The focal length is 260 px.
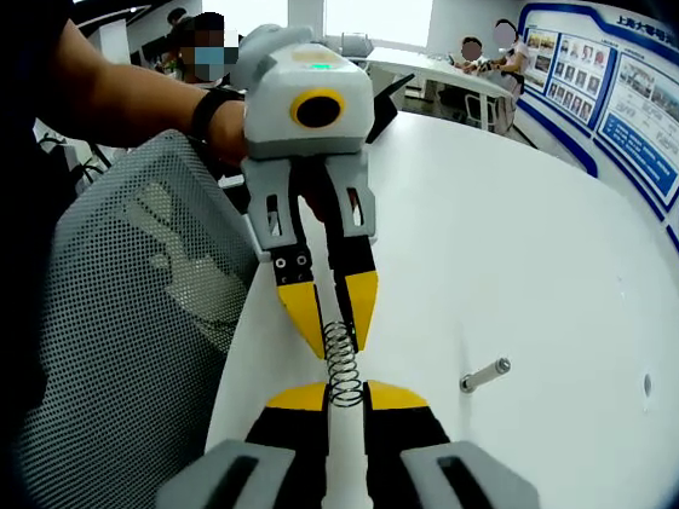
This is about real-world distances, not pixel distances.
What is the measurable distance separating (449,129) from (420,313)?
0.50 metres

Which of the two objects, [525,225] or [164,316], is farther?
[525,225]

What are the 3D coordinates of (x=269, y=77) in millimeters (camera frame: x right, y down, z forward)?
(-36, -88, 102)

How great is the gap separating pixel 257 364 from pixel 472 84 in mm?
2139

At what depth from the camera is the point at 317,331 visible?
14.0 centimetres

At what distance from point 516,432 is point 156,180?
1.240ft

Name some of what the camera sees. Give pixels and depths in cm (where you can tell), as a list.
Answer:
- pin [484, 376]: 14.8 cm
- spring [344, 376]

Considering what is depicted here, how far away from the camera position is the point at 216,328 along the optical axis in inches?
8.60

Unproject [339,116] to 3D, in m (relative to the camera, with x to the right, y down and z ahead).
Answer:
(-0.001, -0.076, 0.127)

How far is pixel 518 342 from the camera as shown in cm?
19.9

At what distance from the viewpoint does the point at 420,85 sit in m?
3.37

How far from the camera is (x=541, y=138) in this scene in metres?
2.25

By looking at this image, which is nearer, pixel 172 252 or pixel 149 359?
pixel 149 359

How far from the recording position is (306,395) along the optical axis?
85 mm

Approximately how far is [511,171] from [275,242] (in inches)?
19.98

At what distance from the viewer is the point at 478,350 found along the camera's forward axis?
198 millimetres

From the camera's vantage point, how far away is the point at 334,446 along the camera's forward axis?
150 mm

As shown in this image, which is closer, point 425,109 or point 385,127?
point 385,127
